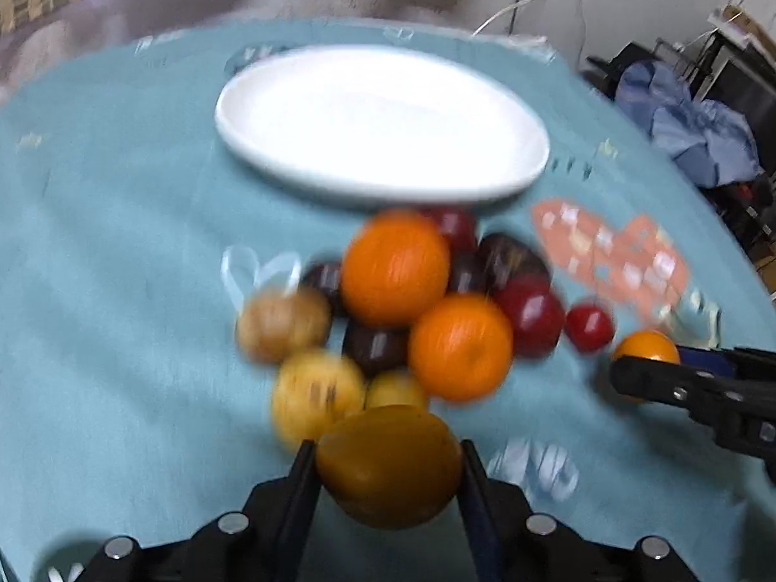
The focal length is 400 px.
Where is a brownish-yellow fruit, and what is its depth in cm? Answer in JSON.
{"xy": [389, 465], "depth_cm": 10.2}
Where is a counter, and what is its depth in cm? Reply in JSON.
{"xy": [84, 351], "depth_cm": 16.0}
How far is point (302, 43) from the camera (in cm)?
35.6
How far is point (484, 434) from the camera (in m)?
0.175
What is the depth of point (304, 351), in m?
0.159
